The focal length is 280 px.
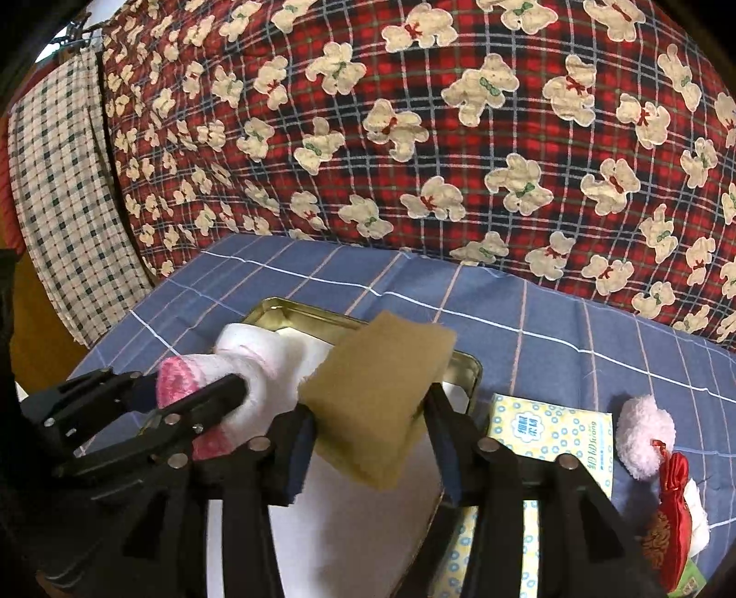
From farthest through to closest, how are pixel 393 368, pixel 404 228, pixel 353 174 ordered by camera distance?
pixel 404 228, pixel 353 174, pixel 393 368

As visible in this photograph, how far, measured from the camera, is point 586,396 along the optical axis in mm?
197

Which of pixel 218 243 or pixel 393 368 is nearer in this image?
pixel 393 368

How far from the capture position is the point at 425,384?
98mm

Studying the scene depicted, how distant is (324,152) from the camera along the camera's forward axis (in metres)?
0.309

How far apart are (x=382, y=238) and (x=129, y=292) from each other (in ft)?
2.875

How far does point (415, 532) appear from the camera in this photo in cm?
13.6

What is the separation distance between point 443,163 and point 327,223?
0.197 metres

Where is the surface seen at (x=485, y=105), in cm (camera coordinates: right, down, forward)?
(11.1, -20.5, 20.1)

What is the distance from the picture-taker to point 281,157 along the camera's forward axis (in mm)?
333

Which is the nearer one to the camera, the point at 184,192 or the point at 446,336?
the point at 446,336

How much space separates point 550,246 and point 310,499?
1.154 ft

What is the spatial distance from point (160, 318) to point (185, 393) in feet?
1.011

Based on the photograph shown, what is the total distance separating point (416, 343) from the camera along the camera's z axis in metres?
0.111

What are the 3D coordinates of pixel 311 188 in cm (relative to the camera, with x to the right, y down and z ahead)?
(-8.4, -17.8, 35.8)

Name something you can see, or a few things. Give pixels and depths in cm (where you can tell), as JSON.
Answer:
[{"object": "red pouch", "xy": [671, 496]}, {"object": "tan sponge", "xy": [381, 368], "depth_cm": 10.1}, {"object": "pink pompom", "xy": [644, 436]}, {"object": "yellow tissue pack", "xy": [547, 433], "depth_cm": 13.1}, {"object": "checked cloth", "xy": [60, 183]}]

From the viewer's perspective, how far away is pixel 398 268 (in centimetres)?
35.8

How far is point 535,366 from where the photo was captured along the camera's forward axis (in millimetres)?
231
